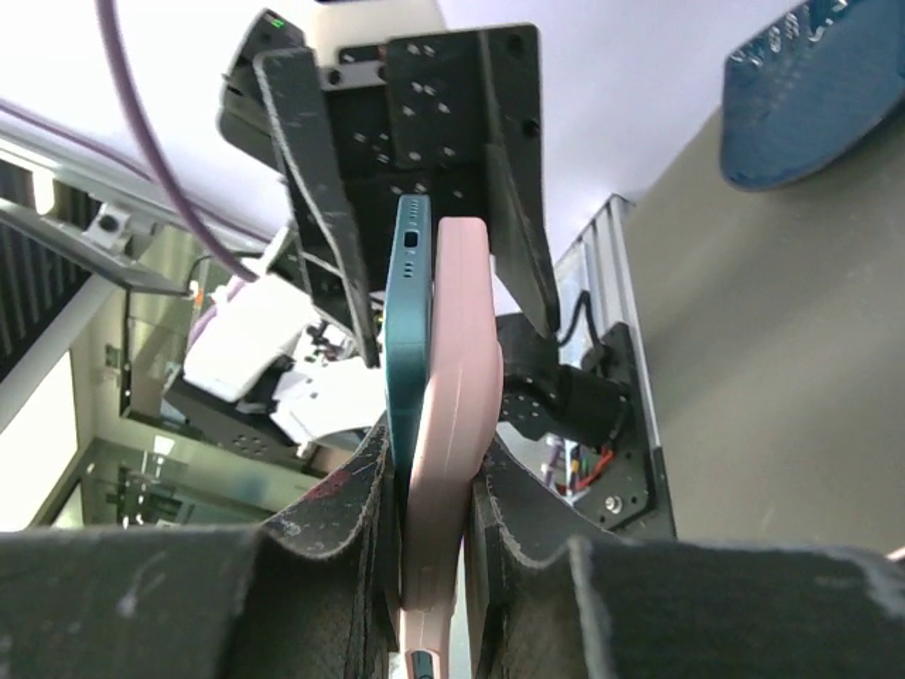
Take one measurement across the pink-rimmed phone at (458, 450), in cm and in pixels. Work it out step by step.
Real size ≈ 1.1 cm
Edges: (416, 445), (484, 453)
Size in pixels = √((484 − 416)² + (453 − 445)²) = 68 px
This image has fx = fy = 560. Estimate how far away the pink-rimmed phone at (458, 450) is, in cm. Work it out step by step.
Distance = focal length × real size / size in pixels = 560 × 1.1 / 68 = 9.1 cm
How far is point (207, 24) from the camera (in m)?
0.566
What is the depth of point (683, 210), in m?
0.527
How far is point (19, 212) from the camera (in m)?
0.659
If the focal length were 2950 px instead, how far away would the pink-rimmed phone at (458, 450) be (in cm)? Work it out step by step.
Distance = focal length × real size / size in pixels = 2950 × 1.1 / 68 = 47.7 cm
